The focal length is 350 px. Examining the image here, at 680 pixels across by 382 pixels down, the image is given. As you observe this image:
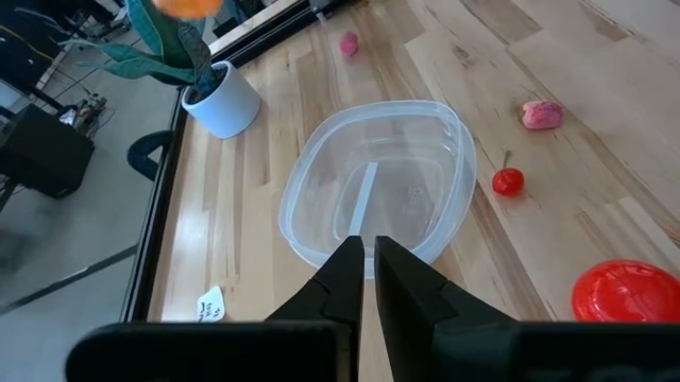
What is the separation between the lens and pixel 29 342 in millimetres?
2092

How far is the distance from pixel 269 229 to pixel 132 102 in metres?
3.916

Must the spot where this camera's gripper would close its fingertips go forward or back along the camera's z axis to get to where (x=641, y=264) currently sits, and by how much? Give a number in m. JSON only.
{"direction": "forward", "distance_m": 0.082}

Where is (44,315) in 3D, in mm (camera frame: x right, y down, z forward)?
(-1901, 774, 2168)

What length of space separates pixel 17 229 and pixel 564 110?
430.0 cm

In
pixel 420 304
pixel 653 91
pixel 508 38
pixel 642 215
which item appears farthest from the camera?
pixel 508 38

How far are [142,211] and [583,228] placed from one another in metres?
2.522

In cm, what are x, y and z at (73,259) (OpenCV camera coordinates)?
(-187.5, 45.5, 237.4)

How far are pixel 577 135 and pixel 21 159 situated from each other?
11.919 feet

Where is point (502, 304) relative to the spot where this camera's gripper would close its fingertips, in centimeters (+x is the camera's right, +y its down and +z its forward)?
(10.1, 5.8, 12.9)

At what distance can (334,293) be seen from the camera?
6.8cm

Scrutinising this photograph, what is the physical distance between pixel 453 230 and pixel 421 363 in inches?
9.14

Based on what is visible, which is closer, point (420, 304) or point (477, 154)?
point (420, 304)

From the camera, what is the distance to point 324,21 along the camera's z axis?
0.590m

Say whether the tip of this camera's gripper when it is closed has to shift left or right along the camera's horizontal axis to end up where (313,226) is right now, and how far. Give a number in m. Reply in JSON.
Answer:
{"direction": "left", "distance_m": 0.040}

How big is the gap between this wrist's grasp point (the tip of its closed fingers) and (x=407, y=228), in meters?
0.201

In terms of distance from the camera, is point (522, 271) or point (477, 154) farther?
point (477, 154)

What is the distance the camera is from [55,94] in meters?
3.682

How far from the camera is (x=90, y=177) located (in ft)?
9.853

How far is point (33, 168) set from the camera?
9.035ft

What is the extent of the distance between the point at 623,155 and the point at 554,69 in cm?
11.3

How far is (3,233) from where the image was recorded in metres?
3.251

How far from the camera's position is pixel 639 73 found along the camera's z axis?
0.281 m

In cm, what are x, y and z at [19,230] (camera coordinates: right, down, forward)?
(-295.8, 33.4, 311.8)

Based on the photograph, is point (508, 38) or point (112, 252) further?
point (112, 252)

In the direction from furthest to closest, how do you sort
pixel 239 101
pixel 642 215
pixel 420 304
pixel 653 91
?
pixel 239 101 > pixel 653 91 > pixel 642 215 > pixel 420 304

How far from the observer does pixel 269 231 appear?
0.382 m
